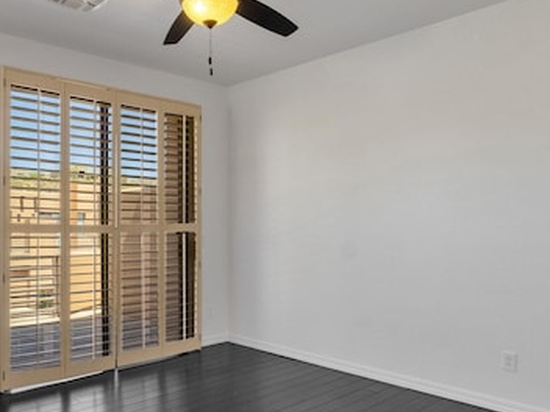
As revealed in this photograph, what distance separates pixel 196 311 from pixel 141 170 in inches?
59.5

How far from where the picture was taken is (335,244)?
4.60 meters

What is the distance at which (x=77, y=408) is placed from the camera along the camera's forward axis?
3.31 meters

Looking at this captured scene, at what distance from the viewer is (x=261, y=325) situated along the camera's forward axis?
511 cm

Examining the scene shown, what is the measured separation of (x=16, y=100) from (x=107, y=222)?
1.23 metres

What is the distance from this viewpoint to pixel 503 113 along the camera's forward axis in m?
3.73

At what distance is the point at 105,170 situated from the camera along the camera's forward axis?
14.0ft

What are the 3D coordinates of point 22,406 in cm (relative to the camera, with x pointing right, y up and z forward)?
(-175, -140, 328)

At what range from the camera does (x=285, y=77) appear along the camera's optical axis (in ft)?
16.4

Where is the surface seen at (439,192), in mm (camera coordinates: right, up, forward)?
(1188, 92, 4015)

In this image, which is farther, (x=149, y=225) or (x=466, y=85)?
(x=149, y=225)

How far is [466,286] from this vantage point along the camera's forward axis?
3854 millimetres

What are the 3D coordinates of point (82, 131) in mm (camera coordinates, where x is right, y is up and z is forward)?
(-1611, 621, 4086)

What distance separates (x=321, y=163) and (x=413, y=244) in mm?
1113

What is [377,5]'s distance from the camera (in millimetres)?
3631

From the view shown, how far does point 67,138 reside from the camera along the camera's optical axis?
398 centimetres

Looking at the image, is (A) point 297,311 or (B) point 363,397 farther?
(A) point 297,311

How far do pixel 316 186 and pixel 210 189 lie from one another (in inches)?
45.7

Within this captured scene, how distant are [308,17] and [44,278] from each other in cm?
280

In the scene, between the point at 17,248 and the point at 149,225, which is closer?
the point at 17,248

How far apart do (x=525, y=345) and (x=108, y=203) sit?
3280mm
